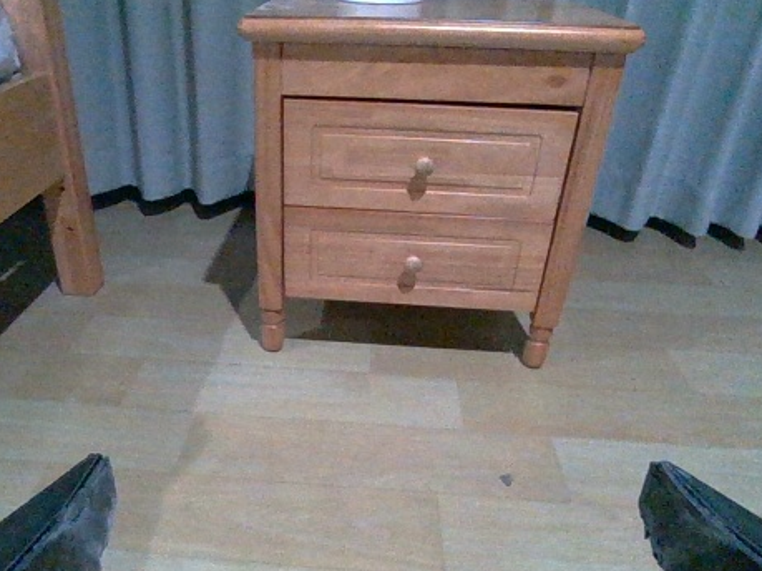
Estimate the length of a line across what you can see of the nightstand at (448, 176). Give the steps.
Actual size ≈ 43.6 cm
Edge pixels: (257, 163), (593, 186)
Size in pixels = √((593 - 257)² + (186 - 163)²) = 337 px
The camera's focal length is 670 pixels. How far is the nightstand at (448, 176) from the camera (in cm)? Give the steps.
Depth = focal length × actual size / size in pixels = 670 × 43.6 / 337 = 86.7 cm
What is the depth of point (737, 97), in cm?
122.4
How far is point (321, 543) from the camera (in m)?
0.739
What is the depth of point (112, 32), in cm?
128.0
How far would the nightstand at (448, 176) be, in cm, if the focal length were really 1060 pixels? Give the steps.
Depth = focal length × actual size / size in pixels = 1060 × 43.6 / 337 = 137.1 cm
